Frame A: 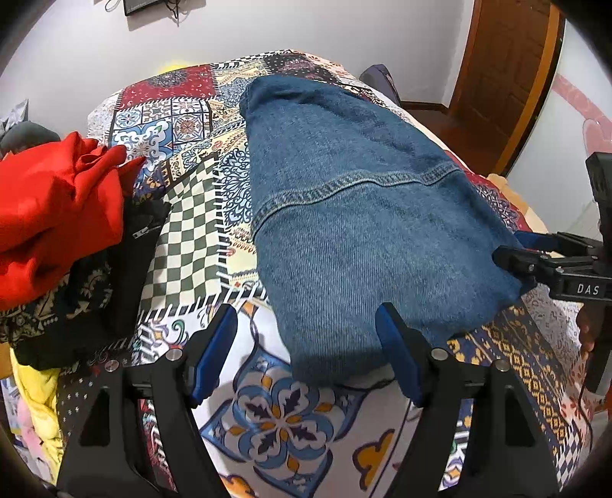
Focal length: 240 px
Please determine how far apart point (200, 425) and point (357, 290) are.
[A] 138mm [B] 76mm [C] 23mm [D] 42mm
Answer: A
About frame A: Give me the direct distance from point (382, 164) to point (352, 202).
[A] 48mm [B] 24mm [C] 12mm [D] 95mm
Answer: A
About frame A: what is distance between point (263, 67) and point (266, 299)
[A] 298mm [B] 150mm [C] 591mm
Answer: C
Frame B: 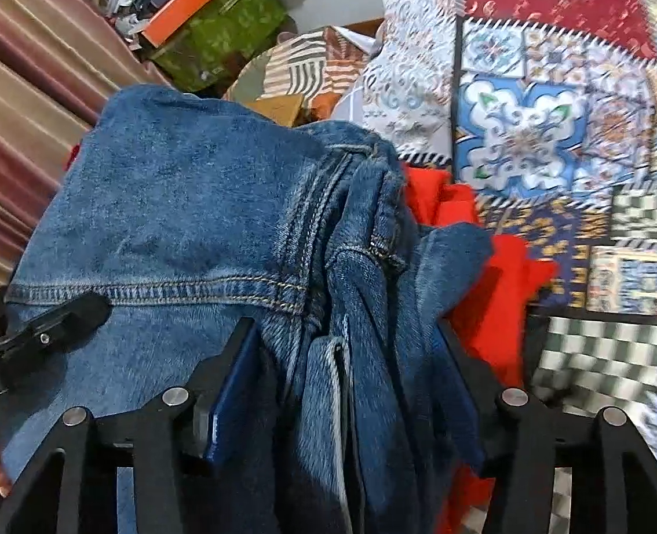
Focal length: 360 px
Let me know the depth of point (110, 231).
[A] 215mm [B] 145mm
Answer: B
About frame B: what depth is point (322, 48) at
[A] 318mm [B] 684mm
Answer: B
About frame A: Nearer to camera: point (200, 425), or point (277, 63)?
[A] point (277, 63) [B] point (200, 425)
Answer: B
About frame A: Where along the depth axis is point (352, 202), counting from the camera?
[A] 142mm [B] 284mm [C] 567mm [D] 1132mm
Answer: A
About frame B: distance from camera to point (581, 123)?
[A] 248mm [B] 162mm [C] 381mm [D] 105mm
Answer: A
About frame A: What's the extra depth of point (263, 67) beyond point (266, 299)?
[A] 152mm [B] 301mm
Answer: B
